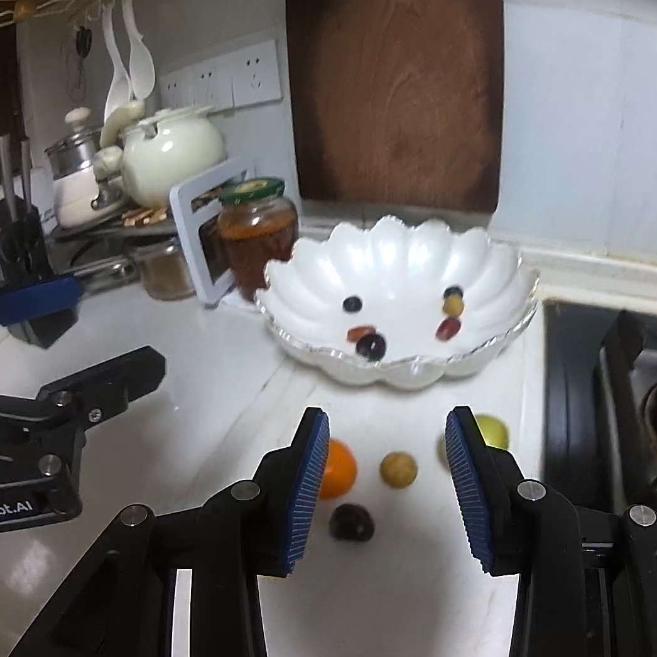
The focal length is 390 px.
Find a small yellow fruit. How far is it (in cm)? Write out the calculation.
Location: (398, 469)
Opposite edges: (379, 470), (418, 470)
Size in pixels = 418 - 379 = 39 px
Real size ~ 2.7 cm
Depth = focal length * real size / size in pixels = 390 * 2.7 / 39 = 27.0 cm
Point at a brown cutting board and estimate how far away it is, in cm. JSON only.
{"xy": [400, 63], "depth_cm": 37.9}
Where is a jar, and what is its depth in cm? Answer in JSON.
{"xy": [255, 232], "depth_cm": 41.9}
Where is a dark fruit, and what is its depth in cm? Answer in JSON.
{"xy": [351, 522], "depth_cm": 21.9}
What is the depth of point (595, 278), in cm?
46.1
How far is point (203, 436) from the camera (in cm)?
30.5
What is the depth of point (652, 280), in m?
0.430
